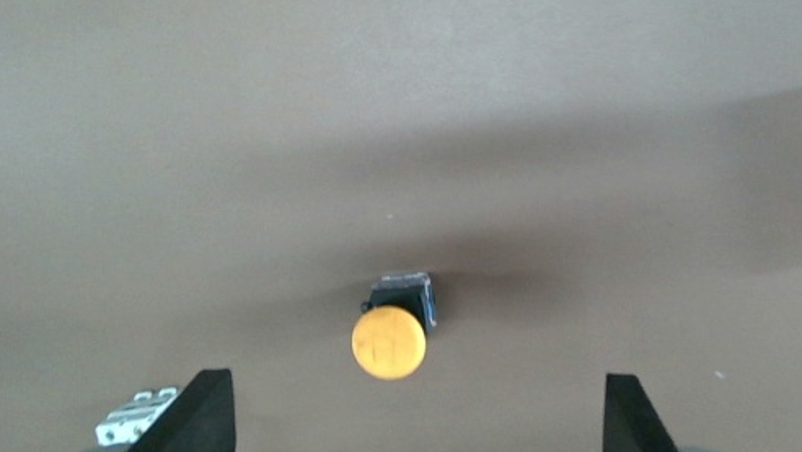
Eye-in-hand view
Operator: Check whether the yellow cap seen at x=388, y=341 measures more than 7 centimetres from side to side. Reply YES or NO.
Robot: NO
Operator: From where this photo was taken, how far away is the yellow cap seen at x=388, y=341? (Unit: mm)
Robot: It's roughly 331 millimetres from the lens.
